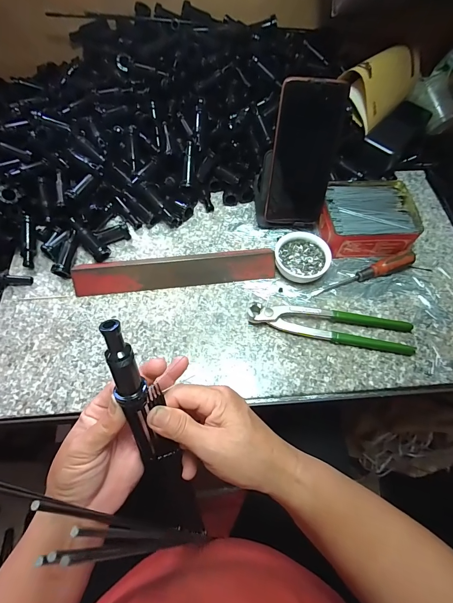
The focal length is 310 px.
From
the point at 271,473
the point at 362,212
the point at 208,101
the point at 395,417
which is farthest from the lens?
the point at 395,417

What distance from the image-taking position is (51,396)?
1.153 ft

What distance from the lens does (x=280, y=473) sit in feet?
0.782

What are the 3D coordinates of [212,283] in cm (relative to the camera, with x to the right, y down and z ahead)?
(-1.9, -2.5, 42.2)

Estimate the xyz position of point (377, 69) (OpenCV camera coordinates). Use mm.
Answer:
(233, -357, 485)

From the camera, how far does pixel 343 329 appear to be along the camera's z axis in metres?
0.398

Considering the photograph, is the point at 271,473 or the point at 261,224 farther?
the point at 261,224

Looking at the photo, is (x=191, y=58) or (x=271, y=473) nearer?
(x=271, y=473)

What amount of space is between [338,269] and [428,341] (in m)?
0.142

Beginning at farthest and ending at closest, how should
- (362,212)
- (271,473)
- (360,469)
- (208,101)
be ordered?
(360,469)
(208,101)
(362,212)
(271,473)

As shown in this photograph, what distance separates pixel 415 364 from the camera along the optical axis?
0.377 m

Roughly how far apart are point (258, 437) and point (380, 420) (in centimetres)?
72.8

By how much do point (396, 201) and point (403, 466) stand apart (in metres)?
0.708

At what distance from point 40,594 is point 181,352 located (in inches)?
9.11

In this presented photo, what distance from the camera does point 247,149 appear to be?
1.626ft

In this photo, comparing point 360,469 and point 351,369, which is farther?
point 360,469

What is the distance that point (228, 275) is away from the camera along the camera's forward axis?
0.418 meters

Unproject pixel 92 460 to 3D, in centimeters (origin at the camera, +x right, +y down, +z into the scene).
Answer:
(-10.4, 12.3, 24.4)

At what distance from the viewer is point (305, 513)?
0.800 ft

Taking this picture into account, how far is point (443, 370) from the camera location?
375mm

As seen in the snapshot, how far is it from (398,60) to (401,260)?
14.70 inches

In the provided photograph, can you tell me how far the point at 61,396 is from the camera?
35.1 centimetres

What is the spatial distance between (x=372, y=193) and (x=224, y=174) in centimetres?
21.7
